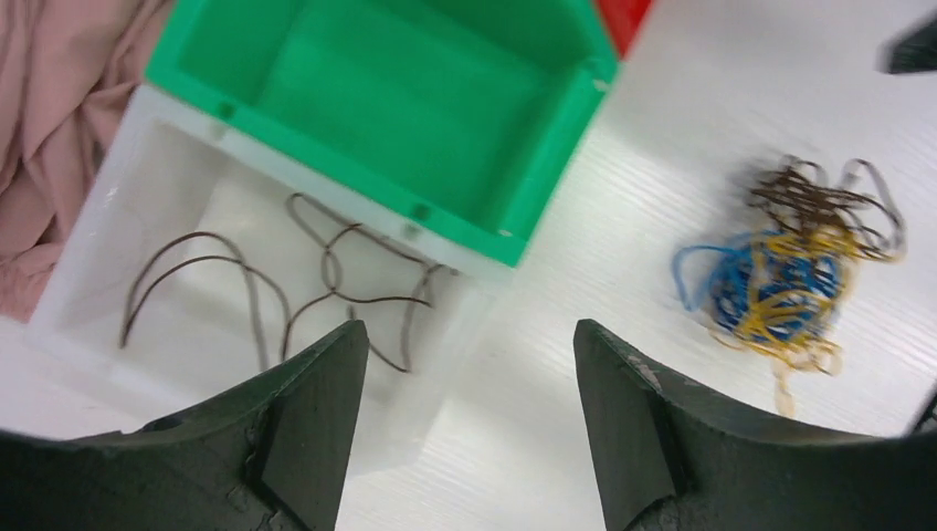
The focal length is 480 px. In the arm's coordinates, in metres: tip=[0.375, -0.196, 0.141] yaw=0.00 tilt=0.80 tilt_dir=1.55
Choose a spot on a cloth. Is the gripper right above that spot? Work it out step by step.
Cloth: pixel (76, 43)
Where the gripper would land: (467, 288)
Offset right in the picture ≈ -0.173 m
Offset up in the picture ≈ 0.114 m
Picture right, in the arm's axes = (cos(yaw), sin(yaw)) = (cos(0.00), sin(0.00)) = (1.000, 0.000)
Picture up, in the arm's axes = (-sin(yaw), cos(yaw)) = (0.000, 1.000)
Move = offset right × picture right + offset up × picture up = -0.173 × (1.000, 0.000) + 0.114 × (0.000, 1.000) = (-0.173, 0.114) m
Goal = tip + move = (0.375, -0.196) + (-0.173, 0.114) = (0.202, -0.082) m
Distance to move = √((-0.173)² + 0.114²) = 0.207 m
Lined up (within 0.02 m)? 0.207 ≥ 0.02, so no
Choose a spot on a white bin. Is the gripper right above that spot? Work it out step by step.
White bin: pixel (183, 183)
Where the gripper would land: (467, 288)
Offset right in the picture ≈ -0.142 m
Offset up in the picture ≈ 0.054 m
Picture right, in the arm's axes = (cos(yaw), sin(yaw)) = (cos(0.00), sin(0.00)) = (1.000, 0.000)
Picture up, in the arm's axes = (-sin(yaw), cos(yaw)) = (0.000, 1.000)
Move = offset right × picture right + offset up × picture up = -0.142 × (1.000, 0.000) + 0.054 × (0.000, 1.000) = (-0.142, 0.054) m
Goal = tip + move = (0.375, -0.196) + (-0.142, 0.054) = (0.233, -0.142) m
Distance to move = √((-0.142)² + 0.054²) = 0.152 m
Lined up (within 0.02 m)? 0.152 ≥ 0.02, so no
